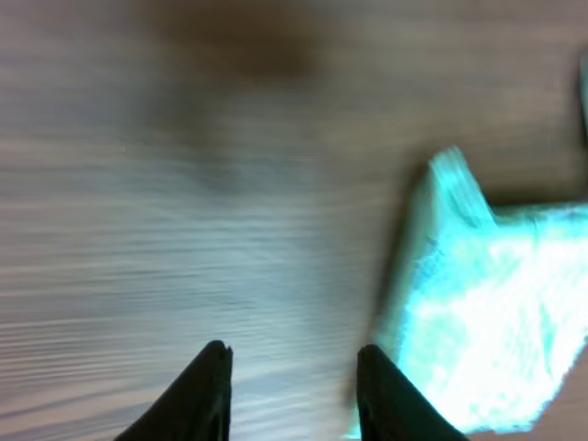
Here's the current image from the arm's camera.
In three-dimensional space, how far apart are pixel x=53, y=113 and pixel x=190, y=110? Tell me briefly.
In the real scene, pixel x=53, y=113 and pixel x=190, y=110 are separated by 0.036 m, point to point.

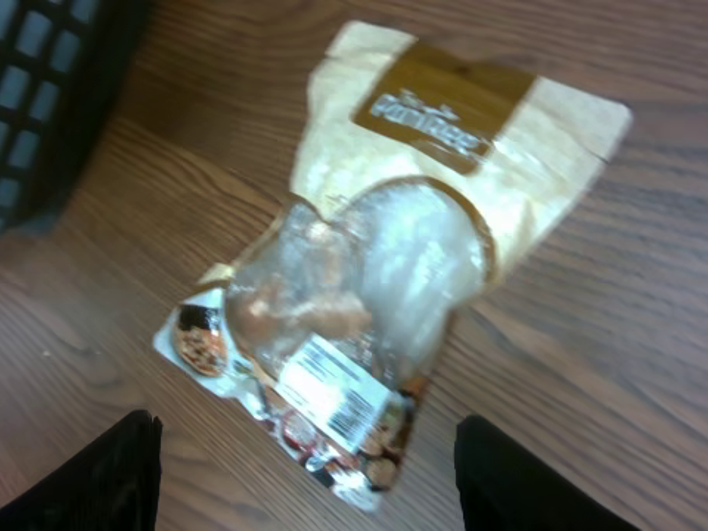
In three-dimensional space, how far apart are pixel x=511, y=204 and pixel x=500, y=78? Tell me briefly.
In the real scene, pixel x=511, y=204 and pixel x=500, y=78 are separated by 0.062 m, point to point.

